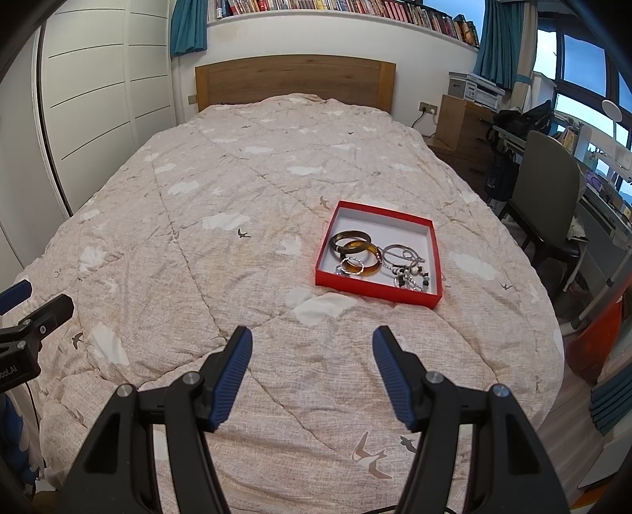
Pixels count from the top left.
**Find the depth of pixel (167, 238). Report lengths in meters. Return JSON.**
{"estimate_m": 0.443}

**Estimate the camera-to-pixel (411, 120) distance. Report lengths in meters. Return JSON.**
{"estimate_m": 1.660}

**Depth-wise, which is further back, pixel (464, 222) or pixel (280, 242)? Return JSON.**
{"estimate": "pixel (464, 222)"}

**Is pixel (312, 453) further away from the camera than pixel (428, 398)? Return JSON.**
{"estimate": true}

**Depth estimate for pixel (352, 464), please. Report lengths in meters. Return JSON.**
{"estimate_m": 0.196}

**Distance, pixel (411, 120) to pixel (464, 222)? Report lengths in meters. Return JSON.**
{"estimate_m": 1.657}

